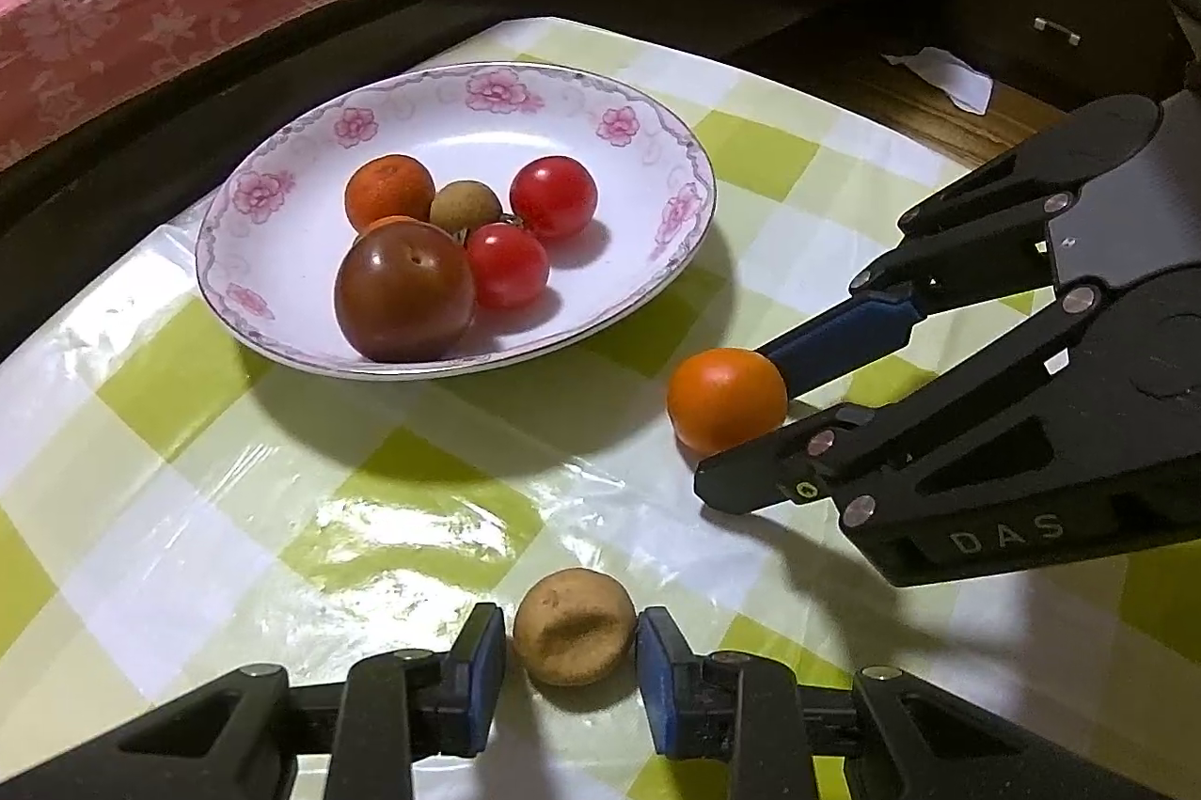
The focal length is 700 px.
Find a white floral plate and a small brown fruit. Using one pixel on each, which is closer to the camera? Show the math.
White floral plate: pixel (471, 117), depth ≈ 27.8 cm
Small brown fruit: pixel (575, 627), depth ≈ 14.6 cm
Depths: 14.6 < 27.8
Answer: small brown fruit
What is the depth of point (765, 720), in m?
0.08
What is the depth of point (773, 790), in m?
0.07
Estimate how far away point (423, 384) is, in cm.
21.7
